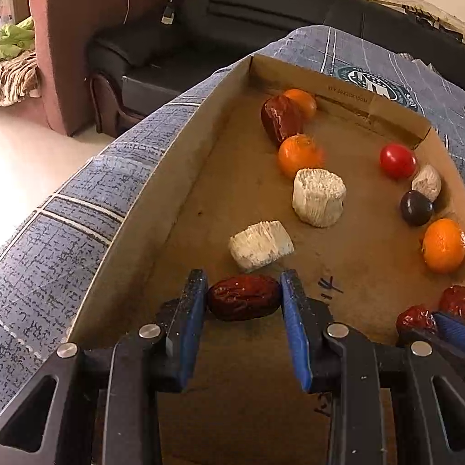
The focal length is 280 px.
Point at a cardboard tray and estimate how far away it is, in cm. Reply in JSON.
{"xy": [244, 416], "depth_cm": 9.3}
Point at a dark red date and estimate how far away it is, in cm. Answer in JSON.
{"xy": [416, 317], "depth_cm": 11.1}
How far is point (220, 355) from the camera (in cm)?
10.9
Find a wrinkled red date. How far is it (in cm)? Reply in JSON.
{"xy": [244, 297], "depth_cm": 10.9}
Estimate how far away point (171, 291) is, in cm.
12.5
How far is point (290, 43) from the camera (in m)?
0.41
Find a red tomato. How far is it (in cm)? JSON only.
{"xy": [398, 163], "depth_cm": 20.1}
